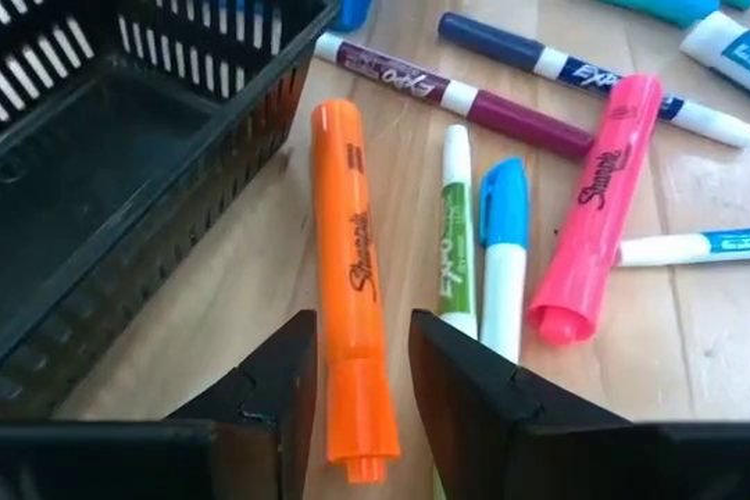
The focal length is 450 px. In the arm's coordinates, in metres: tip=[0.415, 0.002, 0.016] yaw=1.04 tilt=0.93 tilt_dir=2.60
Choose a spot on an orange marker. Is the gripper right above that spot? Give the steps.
Orange marker: at (364, 439)
Spot straight below the gripper: (363, 348)
Offset right in the image: about -0.001 m
Offset up in the image: about -0.022 m
Image right, in the arm's axes = (cos(yaw), sin(yaw)) = (cos(1.04), sin(1.04)) = (0.506, 0.862)
Image up, in the arm's axes = (-sin(yaw), cos(yaw)) = (-0.862, 0.506)
Move = offset right * image right + offset up * image up = -0.001 * (0.506, 0.862) + (-0.022) * (-0.862, 0.506) = (0.018, -0.012) m
Target = tip + move = (0.415, 0.002) + (0.018, -0.012) = (0.433, -0.010) m
Length of the move = sqrt(0.018^2 + (-0.012)^2) = 0.022 m
Lined up (within 0.02 m)? 0.022 >= 0.02, so no
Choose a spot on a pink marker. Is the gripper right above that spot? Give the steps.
Pink marker: at (564, 310)
Spot straight below the gripper: (363, 348)
Offset right in the image: about 0.060 m
Offset up in the image: about 0.013 m
Image right, in the arm's axes = (cos(yaw), sin(yaw)) = (cos(1.04), sin(1.04)) = (0.506, 0.862)
Image up, in the arm's axes = (-sin(yaw), cos(yaw)) = (-0.862, 0.506)
Move = offset right * image right + offset up * image up = 0.060 * (0.506, 0.862) + 0.013 * (-0.862, 0.506) = (0.019, 0.058) m
Target = tip + move = (0.415, 0.002) + (0.019, 0.058) = (0.434, 0.060) m
Length of the move = sqrt(0.019^2 + 0.058^2) = 0.061 m
Lined up (within 0.02 m)? 0.061 >= 0.02, so no
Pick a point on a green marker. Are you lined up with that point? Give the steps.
Green marker: at (456, 243)
Spot straight below the gripper: (363, 348)
Offset right in the image: about 0.032 m
Offset up in the image: about 0.036 m
Image right, in the arm's axes = (cos(yaw), sin(yaw)) = (cos(1.04), sin(1.04)) = (0.506, 0.862)
Image up, in the arm's axes = (-sin(yaw), cos(yaw)) = (-0.862, 0.506)
Move = offset right * image right + offset up * image up = 0.032 * (0.506, 0.862) + 0.036 * (-0.862, 0.506) = (-0.015, 0.046) m
Target = tip + move = (0.415, 0.002) + (-0.015, 0.046) = (0.400, 0.048) m
Length of the move = sqrt((-0.015)^2 + 0.046^2) = 0.048 m
Lined up (within 0.02 m)? 0.048 >= 0.02, so no
